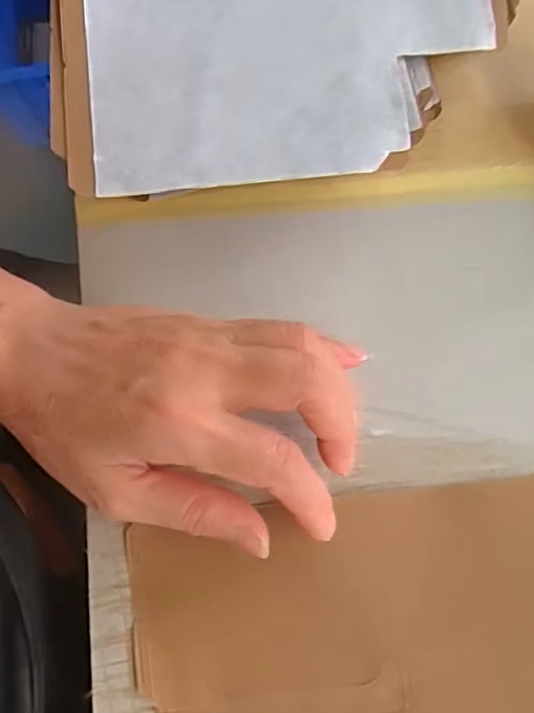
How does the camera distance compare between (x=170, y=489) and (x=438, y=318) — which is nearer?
(x=170, y=489)

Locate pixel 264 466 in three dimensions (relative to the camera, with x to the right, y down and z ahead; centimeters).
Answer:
(-0.1, 3.8, 21.0)

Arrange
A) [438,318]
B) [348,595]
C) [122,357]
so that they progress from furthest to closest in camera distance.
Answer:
[438,318], [348,595], [122,357]

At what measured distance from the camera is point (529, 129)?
307 millimetres

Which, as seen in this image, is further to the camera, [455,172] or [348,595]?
[455,172]

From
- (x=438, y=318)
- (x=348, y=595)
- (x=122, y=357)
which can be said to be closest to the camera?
(x=122, y=357)

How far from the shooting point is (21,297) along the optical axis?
0.250 metres

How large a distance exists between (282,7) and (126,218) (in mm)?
116

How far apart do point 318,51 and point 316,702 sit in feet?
0.892

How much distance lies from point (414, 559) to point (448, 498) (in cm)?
2.9

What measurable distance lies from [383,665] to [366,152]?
0.691 feet

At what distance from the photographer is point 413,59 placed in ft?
0.896

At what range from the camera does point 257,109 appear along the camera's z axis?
262 mm

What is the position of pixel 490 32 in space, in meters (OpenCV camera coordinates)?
(0.099, -0.142, 0.272)

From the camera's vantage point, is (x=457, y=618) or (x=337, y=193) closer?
(x=457, y=618)

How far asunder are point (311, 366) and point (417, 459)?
0.271ft

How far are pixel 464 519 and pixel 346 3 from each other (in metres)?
0.230

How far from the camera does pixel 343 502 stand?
255mm

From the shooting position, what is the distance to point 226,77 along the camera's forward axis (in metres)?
0.264

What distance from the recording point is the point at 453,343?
0.894ft

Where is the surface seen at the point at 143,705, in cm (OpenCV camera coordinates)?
(-4.9, 14.0, 24.1)

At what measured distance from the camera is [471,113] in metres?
0.308

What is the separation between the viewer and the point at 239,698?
0.240 metres
